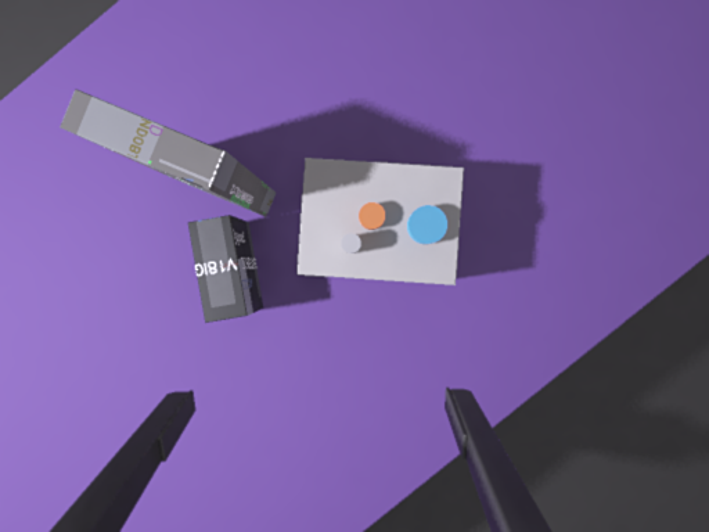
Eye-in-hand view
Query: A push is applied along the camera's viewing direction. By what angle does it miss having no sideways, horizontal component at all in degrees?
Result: 1
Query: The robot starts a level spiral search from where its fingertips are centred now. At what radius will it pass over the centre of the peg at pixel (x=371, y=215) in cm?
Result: 7.5
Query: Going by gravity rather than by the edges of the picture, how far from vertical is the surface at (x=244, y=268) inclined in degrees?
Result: 1
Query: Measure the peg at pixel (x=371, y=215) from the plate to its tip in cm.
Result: 1.2
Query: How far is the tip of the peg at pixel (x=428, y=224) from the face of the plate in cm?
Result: 1.3
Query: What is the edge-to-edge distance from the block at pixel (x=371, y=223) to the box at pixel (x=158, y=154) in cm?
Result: 3.6
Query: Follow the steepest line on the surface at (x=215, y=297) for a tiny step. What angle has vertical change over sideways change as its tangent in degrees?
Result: 0
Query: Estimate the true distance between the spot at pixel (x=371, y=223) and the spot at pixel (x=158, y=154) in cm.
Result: 15.2
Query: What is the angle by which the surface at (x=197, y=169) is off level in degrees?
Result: 0
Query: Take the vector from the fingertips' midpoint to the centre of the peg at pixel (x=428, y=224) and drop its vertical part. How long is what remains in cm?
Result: 9.0
